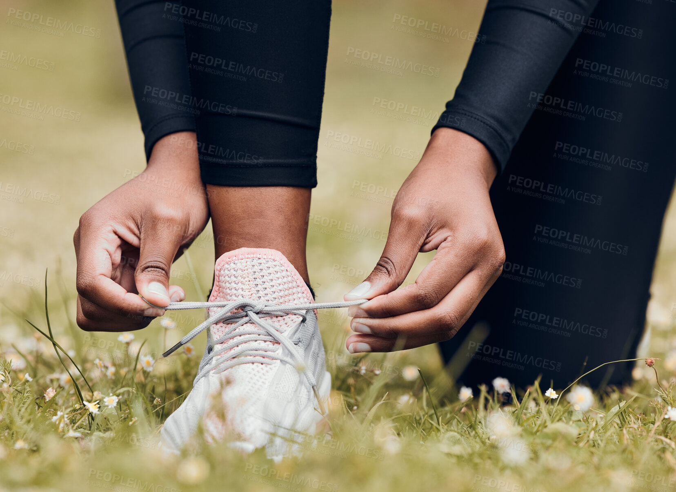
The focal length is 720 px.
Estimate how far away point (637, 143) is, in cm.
67.2
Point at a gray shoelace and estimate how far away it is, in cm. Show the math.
Position in the image: (251, 335)
Edge pixels: (145, 301), (364, 301)
Size in pixels = 364 - 145 = 219 px
Real size ≈ 17.0 cm
Distance = focal length * real size / size in pixels = 720 * 17.0 / 219 = 55.9 cm
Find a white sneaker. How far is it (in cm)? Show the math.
Position in the image: (256, 360)
Edge pixels: (240, 448), (272, 250)
Size in pixels = sqrt((272 - 240)^2 + (448 - 250)^2) = 201 px
Real size ≈ 15.4 cm
Distance = focal length * real size / size in pixels = 720 * 15.4 / 201 = 55.2 cm
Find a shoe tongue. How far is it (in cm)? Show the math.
Position in the image: (257, 282)
Edge pixels: (214, 279), (306, 284)
Size in pixels = sqrt((306 - 214)^2 + (284 - 279)^2) = 92 px
Real size ≈ 7.2 cm
Distance = focal length * real size / size in pixels = 720 * 7.2 / 92 = 56.3 cm
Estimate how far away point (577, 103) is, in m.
0.68
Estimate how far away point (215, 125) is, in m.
0.56
